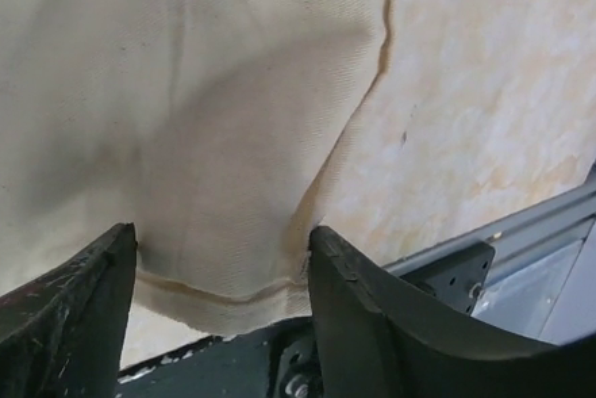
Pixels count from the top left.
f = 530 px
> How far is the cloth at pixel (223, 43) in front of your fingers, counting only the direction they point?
6.3 centimeters
